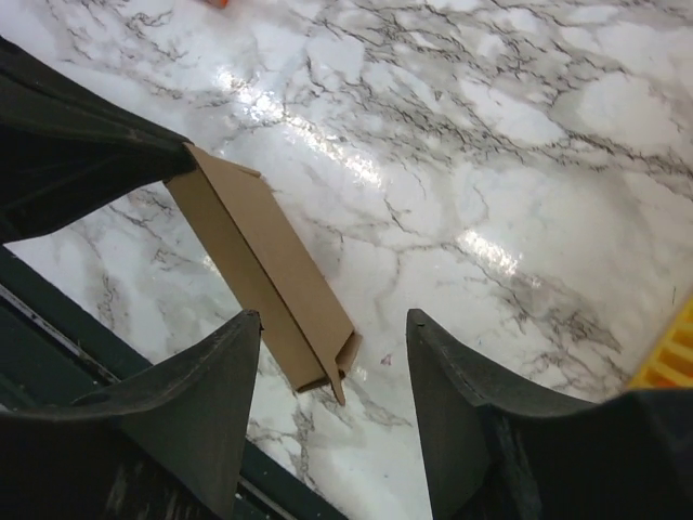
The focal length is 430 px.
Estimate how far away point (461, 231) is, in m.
0.286
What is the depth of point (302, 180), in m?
0.296
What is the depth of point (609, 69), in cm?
27.2
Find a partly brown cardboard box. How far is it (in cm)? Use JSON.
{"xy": [234, 216], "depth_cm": 20.7}
